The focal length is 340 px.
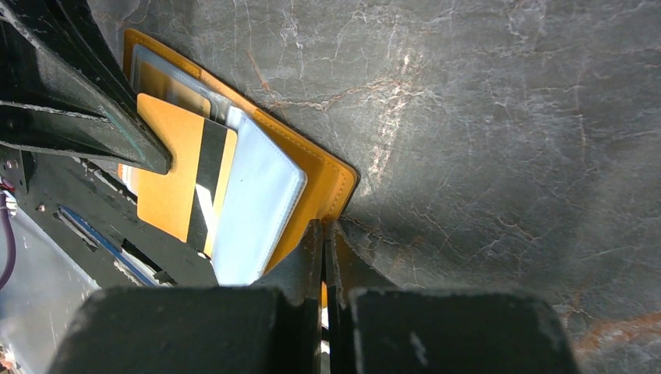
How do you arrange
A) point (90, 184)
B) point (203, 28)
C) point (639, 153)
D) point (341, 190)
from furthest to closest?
point (90, 184) → point (203, 28) → point (341, 190) → point (639, 153)

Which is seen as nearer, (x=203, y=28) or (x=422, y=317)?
(x=422, y=317)

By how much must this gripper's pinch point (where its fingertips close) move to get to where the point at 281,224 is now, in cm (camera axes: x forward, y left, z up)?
(0.3, 2.0, 0.0)

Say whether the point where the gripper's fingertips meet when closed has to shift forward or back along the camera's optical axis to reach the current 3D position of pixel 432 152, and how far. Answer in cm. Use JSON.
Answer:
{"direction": "back", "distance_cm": 2.8}

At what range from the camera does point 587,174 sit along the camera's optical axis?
99 millimetres

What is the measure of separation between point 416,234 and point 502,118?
0.05 meters

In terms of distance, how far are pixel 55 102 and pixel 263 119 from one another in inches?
3.99

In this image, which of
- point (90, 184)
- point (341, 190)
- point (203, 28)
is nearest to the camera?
point (341, 190)

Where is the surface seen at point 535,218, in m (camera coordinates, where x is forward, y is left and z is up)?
(0.109, -0.067, -0.010)

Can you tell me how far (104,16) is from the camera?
0.21 m

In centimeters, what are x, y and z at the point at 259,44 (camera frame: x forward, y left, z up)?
(15.1, 3.1, 6.5)

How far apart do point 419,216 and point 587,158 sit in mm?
55

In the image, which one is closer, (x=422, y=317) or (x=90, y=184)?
(x=422, y=317)

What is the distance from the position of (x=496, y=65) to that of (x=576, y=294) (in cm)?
7.8

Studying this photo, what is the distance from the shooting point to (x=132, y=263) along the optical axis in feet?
0.88

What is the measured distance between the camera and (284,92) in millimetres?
150

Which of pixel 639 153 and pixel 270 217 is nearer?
pixel 639 153

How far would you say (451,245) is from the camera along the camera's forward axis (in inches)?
4.96

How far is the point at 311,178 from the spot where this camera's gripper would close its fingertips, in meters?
0.02

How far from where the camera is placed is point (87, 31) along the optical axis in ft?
0.52

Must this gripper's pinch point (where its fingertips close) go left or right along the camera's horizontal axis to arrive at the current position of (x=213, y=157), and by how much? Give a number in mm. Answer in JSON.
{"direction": "left", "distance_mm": 57}

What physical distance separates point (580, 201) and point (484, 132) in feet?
0.12

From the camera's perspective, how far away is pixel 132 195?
9.68 inches

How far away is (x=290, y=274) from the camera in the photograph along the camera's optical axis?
86mm

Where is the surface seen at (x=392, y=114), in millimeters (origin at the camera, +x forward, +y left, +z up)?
(126, -24, 27)

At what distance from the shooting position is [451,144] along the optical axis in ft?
0.39
